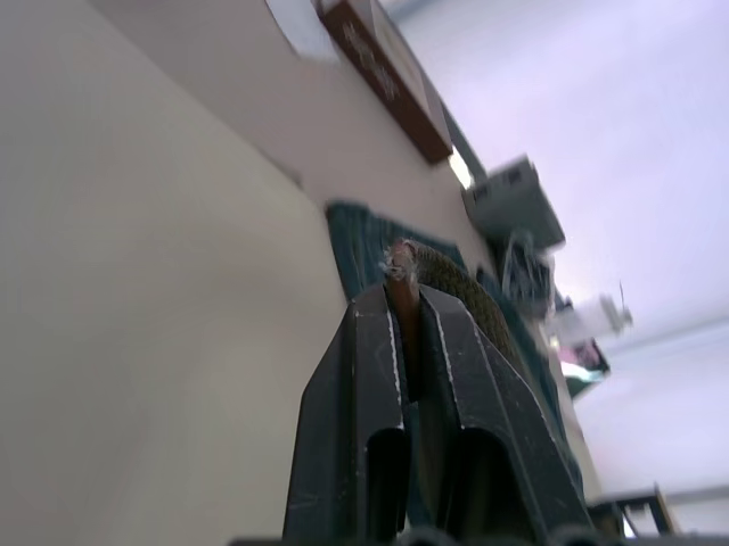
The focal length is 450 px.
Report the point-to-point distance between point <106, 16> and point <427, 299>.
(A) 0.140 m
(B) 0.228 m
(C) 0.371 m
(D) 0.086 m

(B) 0.228 m

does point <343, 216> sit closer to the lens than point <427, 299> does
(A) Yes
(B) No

(B) No

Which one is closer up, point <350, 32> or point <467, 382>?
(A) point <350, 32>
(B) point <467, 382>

(B) point <467, 382>

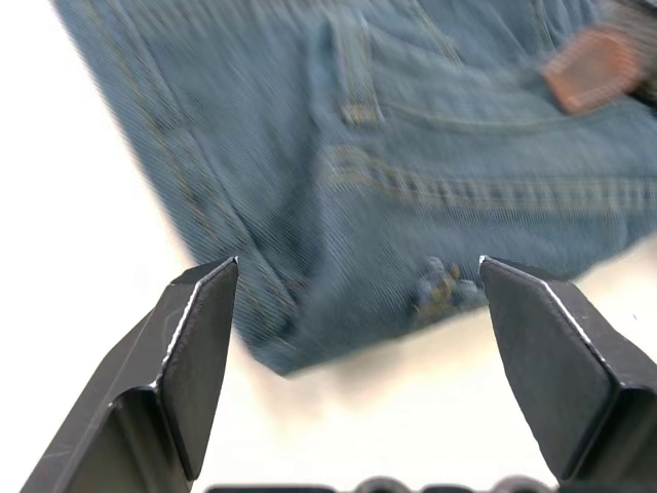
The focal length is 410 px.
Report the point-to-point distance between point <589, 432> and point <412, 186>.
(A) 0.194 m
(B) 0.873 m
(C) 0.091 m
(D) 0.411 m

(C) 0.091 m

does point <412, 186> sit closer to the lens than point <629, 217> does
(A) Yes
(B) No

(A) Yes

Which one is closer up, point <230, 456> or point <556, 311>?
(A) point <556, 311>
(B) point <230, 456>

(A) point <556, 311>

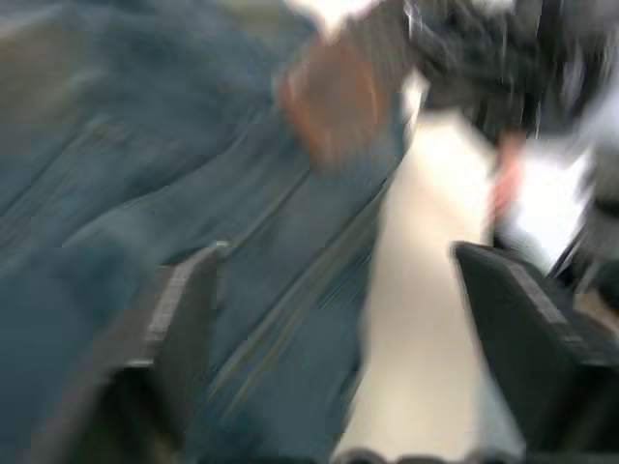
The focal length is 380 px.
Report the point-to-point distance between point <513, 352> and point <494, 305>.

0.011 m

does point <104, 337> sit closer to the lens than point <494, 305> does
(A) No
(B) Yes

(B) Yes

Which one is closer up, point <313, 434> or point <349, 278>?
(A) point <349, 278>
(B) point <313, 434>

(B) point <313, 434>

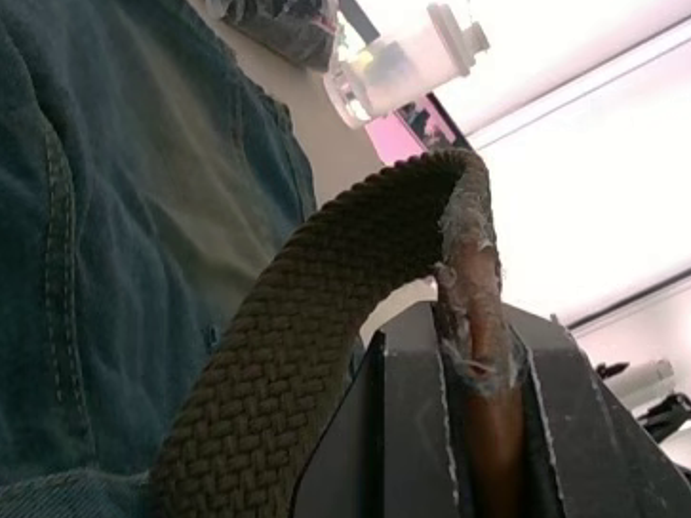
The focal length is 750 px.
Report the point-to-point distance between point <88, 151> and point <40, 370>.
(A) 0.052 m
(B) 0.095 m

(B) 0.095 m

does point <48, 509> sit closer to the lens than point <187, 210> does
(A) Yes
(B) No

(A) Yes

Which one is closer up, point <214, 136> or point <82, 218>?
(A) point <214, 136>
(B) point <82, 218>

(B) point <82, 218>

